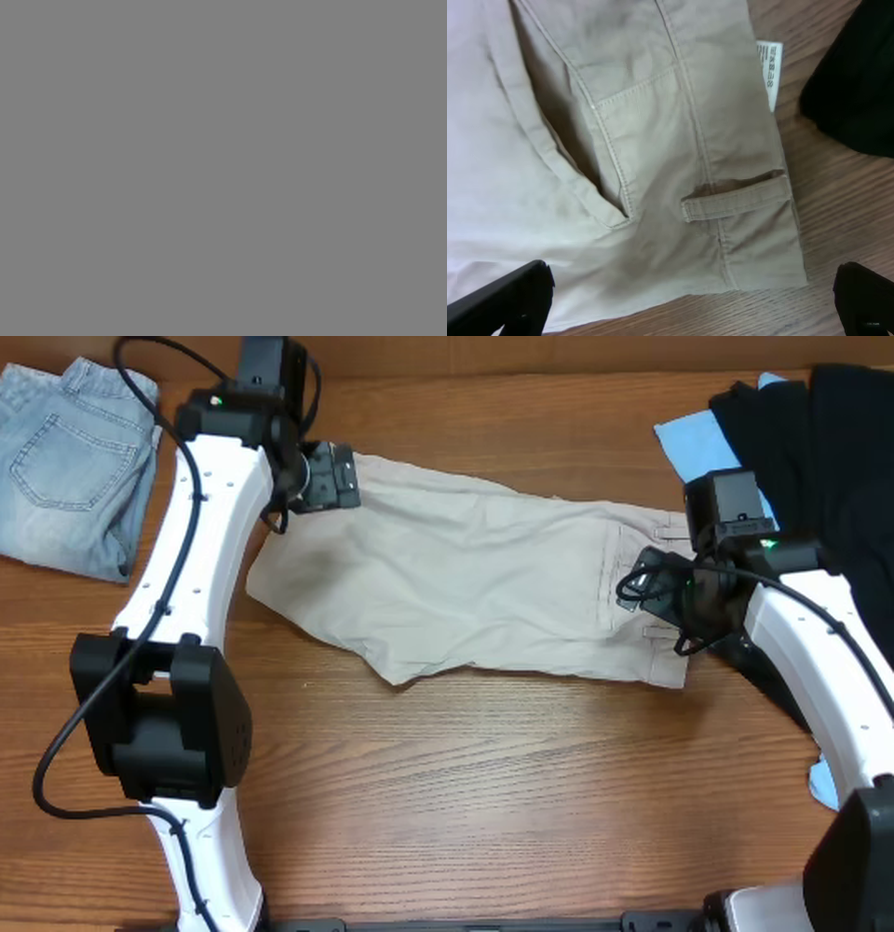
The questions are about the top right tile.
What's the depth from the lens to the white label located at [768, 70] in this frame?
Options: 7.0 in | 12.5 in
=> 7.0 in
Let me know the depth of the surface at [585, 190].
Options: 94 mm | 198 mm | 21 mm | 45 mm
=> 198 mm
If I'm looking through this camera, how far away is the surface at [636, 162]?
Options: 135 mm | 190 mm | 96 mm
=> 190 mm
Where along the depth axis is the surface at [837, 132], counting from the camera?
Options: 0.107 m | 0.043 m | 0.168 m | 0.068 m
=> 0.168 m
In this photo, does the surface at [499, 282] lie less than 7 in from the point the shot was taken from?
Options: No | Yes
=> Yes
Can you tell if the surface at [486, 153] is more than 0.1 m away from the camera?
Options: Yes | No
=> Yes
